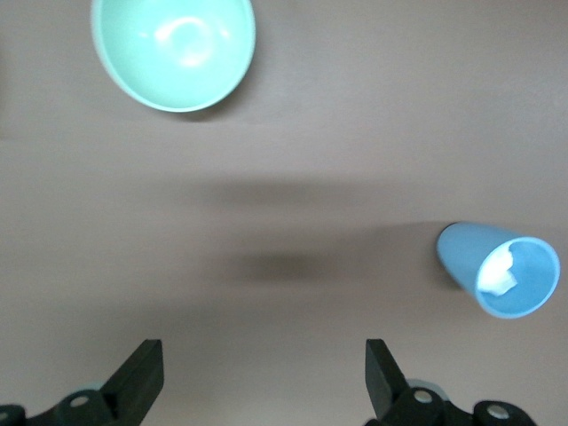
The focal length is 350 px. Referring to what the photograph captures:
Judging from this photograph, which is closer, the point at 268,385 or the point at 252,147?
the point at 252,147

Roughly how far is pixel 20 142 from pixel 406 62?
41.3 cm

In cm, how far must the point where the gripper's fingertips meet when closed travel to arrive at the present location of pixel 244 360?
29.9

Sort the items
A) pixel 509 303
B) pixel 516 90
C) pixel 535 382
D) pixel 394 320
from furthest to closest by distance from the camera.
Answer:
pixel 535 382 > pixel 394 320 > pixel 516 90 > pixel 509 303

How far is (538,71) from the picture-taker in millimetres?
371

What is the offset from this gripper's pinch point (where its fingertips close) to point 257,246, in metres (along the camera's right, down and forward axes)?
(-0.023, -0.028, 0.235)

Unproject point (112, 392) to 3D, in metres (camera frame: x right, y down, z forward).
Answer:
(-0.058, 0.059, 0.113)

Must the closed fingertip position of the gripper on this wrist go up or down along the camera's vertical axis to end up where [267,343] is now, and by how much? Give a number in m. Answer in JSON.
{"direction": "down", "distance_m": 0.096}

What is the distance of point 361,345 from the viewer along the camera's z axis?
43.9cm

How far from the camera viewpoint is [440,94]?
371mm

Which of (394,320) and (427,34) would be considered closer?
(427,34)

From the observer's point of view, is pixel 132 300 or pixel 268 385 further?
pixel 268 385

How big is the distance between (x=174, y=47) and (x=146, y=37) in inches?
1.02

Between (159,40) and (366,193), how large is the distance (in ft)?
0.876

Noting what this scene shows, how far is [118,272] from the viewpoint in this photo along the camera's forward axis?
396 millimetres

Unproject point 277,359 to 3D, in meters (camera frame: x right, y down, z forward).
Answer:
(-0.012, 0.182, 0.437)

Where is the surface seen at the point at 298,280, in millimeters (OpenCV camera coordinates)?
(14, 77, 413)

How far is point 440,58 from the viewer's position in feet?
1.187

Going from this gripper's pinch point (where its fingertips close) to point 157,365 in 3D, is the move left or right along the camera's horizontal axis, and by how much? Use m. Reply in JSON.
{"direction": "left", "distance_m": 0.045}

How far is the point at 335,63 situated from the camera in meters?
0.357

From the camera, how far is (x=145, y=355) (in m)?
0.133

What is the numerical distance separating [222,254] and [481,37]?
366mm

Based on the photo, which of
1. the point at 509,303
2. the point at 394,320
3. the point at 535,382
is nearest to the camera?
the point at 509,303

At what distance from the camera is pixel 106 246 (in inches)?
15.29

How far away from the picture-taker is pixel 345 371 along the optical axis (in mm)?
447

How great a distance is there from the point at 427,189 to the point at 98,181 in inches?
14.44

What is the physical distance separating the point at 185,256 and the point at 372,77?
286mm
